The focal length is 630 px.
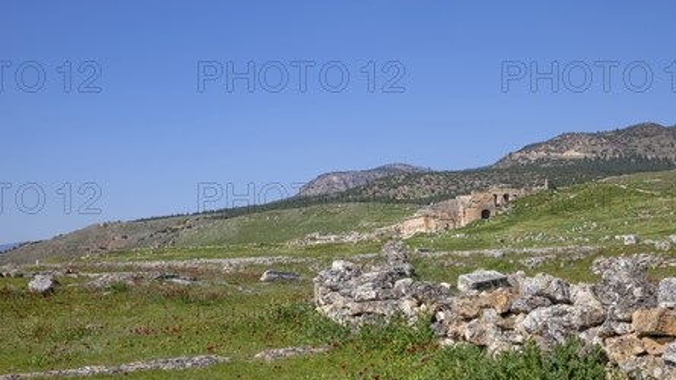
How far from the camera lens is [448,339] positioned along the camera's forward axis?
19236mm

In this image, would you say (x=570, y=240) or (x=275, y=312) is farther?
(x=570, y=240)

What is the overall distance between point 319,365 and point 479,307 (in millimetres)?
5183

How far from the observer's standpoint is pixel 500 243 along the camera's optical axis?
6237 centimetres

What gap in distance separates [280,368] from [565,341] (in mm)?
8721

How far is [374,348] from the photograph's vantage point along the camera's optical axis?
20.7 meters

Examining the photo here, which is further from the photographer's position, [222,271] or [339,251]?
[339,251]

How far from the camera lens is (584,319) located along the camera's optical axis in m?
14.0

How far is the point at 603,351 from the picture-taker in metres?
12.9

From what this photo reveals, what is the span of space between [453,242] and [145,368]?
5151 centimetres

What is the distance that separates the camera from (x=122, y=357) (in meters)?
22.6

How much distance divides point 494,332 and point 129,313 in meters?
24.8

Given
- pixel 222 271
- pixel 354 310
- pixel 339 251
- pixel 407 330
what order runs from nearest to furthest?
pixel 407 330 → pixel 354 310 → pixel 222 271 → pixel 339 251

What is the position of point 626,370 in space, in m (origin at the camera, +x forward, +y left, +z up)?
(12.09, -5.55, -3.46)

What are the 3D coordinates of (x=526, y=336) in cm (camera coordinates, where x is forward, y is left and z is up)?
(1508, -451, -351)

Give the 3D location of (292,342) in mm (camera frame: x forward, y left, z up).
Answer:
(24003, 1724, -5790)

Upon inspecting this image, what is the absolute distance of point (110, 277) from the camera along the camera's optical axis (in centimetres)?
4887

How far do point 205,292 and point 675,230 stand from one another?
40370mm

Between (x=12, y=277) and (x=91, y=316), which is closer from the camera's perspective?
(x=91, y=316)

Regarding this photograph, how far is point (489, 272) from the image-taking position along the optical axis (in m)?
21.8

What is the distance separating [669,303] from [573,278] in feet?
76.7

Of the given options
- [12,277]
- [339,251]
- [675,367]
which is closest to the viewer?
[675,367]

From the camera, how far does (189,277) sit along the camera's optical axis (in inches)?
1963
